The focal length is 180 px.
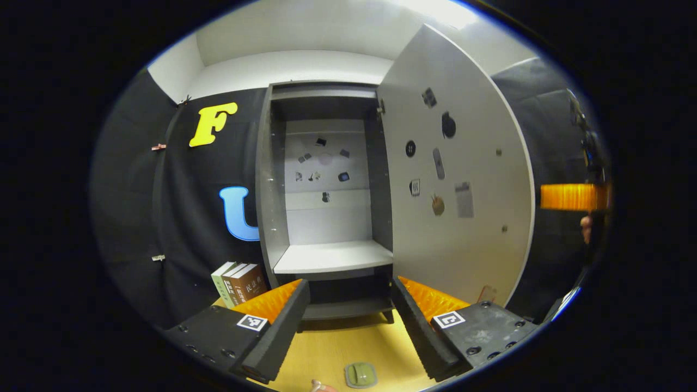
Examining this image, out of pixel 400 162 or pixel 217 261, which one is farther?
pixel 217 261

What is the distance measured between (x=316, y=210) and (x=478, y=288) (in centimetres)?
63.2

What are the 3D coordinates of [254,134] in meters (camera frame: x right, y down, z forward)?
(-0.494, -0.388, 0.783)

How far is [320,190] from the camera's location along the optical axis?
717 millimetres

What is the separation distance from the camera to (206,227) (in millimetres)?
664

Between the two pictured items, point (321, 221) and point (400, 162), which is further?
point (321, 221)

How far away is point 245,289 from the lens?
16.60 inches

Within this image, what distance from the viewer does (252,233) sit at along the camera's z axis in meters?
0.745

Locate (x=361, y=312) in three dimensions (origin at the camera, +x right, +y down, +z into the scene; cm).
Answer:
(4.4, 39.1, 41.9)

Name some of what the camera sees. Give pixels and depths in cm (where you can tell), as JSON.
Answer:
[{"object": "grey cabinet", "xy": [326, 179], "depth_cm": 72.4}, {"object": "yellow table", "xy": [326, 348]}]

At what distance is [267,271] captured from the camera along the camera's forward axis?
389mm

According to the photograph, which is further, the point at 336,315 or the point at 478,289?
the point at 336,315

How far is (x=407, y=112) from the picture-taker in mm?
343

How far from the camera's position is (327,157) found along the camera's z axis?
73.1 cm

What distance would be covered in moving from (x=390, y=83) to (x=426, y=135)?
0.257 m

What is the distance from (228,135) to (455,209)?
3.398ft

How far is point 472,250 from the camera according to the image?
201 millimetres

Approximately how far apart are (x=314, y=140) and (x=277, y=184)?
295mm
